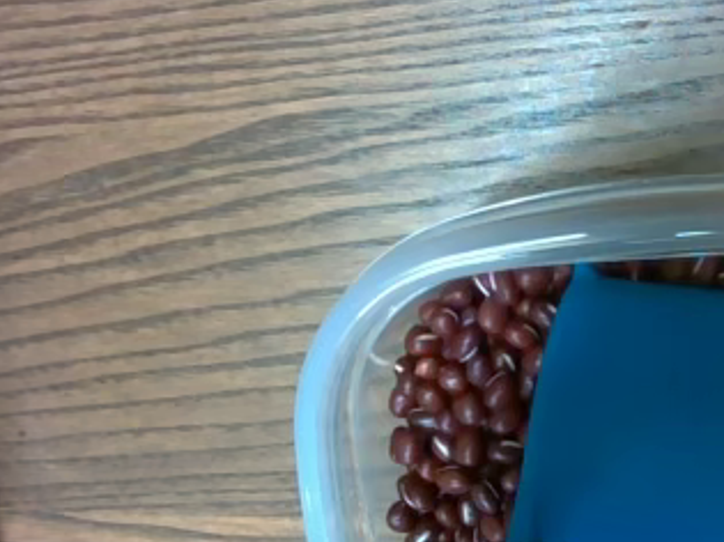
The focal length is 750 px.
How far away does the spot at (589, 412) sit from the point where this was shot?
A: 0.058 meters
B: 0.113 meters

B

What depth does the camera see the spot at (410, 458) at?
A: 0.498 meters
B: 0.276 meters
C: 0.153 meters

C

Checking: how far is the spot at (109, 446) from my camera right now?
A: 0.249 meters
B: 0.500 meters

A

